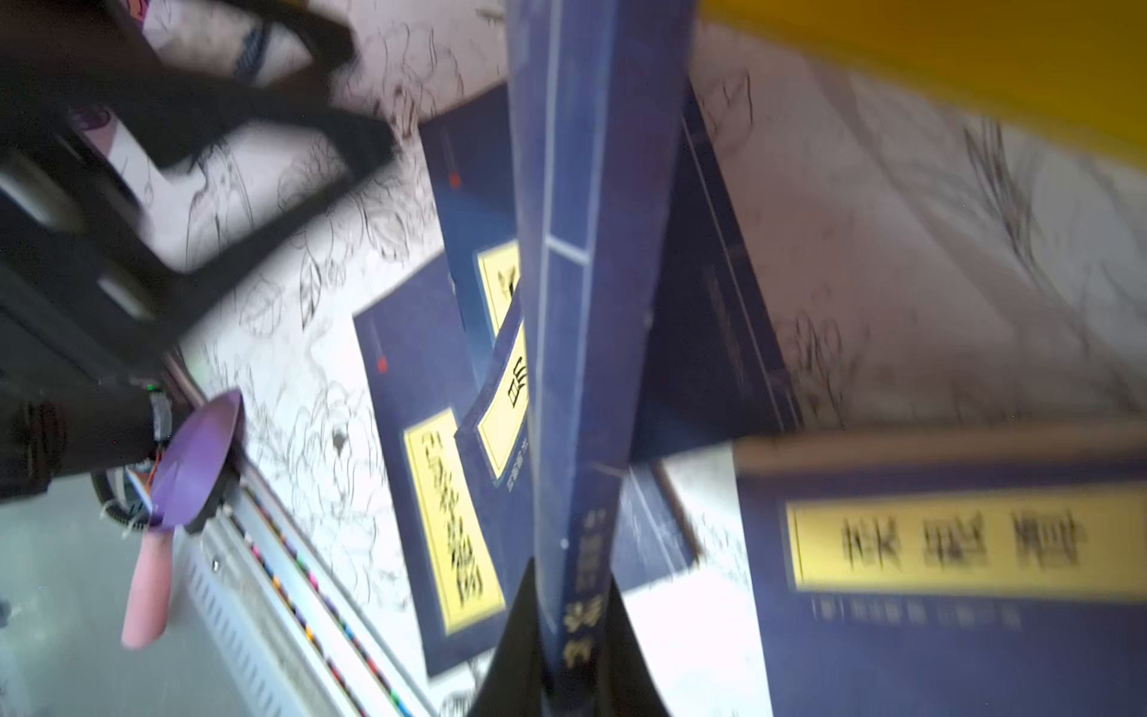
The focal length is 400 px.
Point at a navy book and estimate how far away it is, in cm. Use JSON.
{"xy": [950, 554], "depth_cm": 12.9}
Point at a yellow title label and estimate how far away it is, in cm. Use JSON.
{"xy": [472, 598], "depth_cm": 19.0}
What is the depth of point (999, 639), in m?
0.127
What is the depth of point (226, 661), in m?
0.313
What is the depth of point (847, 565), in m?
0.139
